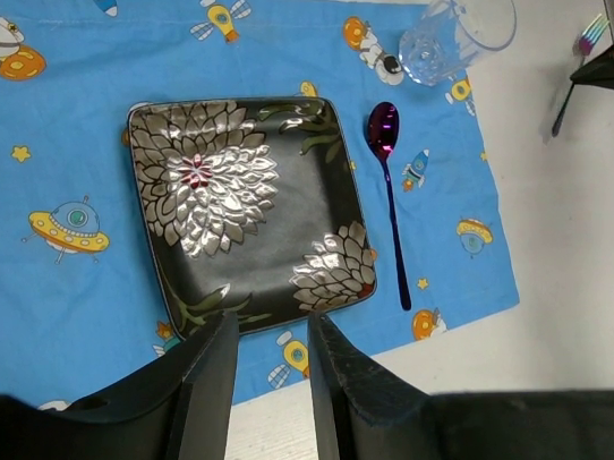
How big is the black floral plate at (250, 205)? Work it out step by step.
Real size ≈ 19.3 cm
Edge pixels: (225, 101), (278, 324)
Apparent size = √((278 − 225)² + (324 − 101)²) = 229 px
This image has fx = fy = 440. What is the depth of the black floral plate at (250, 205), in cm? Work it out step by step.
Distance = focal length × real size / apparent size = 440 × 19.3 / 229 = 37.1 cm
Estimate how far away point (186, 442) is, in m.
0.081
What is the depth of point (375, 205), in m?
0.446
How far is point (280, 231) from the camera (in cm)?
39.5
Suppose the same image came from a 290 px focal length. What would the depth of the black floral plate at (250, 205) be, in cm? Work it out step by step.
Distance = focal length × real size / apparent size = 290 × 19.3 / 229 = 24.4 cm
